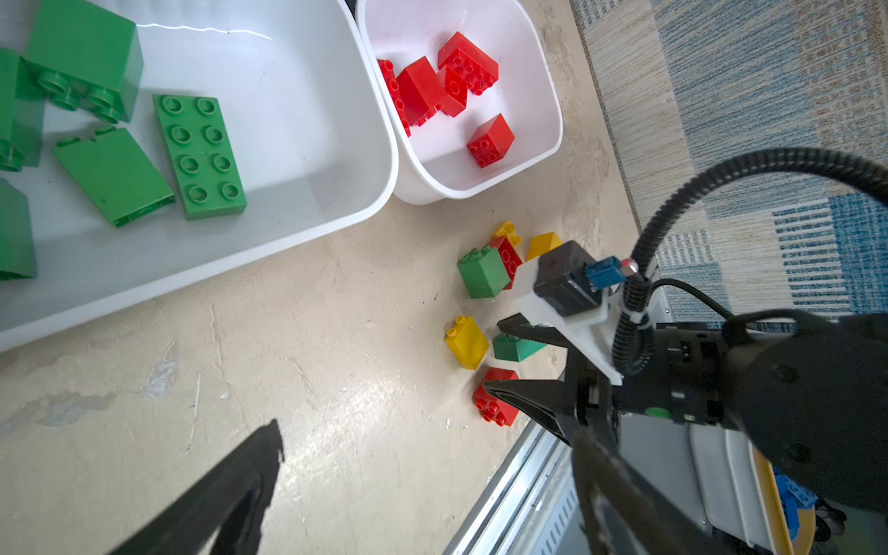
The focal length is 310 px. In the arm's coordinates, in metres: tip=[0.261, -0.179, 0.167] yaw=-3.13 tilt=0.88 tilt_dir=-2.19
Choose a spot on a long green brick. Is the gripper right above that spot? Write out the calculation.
Long green brick: pixel (106, 163)
Going straight down, the gripper lands at: (295, 385)
Gap right in the image: about -0.109 m
Gap up in the image: about 0.114 m
Image right, in the arm's axes = (cos(yaw), sin(yaw)) = (cos(-3.13), sin(-3.13)) = (-1.000, -0.012)
Image up, in the arm's axes = (-sin(yaw), cos(yaw)) = (0.012, -1.000)
Move = gap right * image right + gap up * image up = -0.109 * (-1.000, -0.012) + 0.114 * (0.012, -1.000) = (0.110, -0.113) m
Target = tip + move = (0.261, -0.179) + (0.110, -0.113) = (0.371, -0.292) m
Length of the move = sqrt(0.110^2 + (-0.113)^2) = 0.158 m
Lined up (within 0.02 m)? 0.158 >= 0.02, so no
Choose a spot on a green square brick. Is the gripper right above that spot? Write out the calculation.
Green square brick: pixel (192, 124)
Going straight down, the gripper lands at: (295, 385)
Gap right in the image: about -0.076 m
Gap up in the image: about 0.146 m
Image right, in the arm's axes = (cos(yaw), sin(yaw)) = (cos(-3.13), sin(-3.13)) = (-1.000, -0.012)
Image up, in the arm's axes = (-sin(yaw), cos(yaw)) = (0.012, -1.000)
Move = gap right * image right + gap up * image up = -0.076 * (-1.000, -0.012) + 0.146 * (0.012, -1.000) = (0.078, -0.145) m
Target = tip + move = (0.261, -0.179) + (0.078, -0.145) = (0.339, -0.324) m
Length of the move = sqrt(0.078^2 + (-0.145)^2) = 0.165 m
Lined up (within 0.02 m)? 0.165 >= 0.02, so no
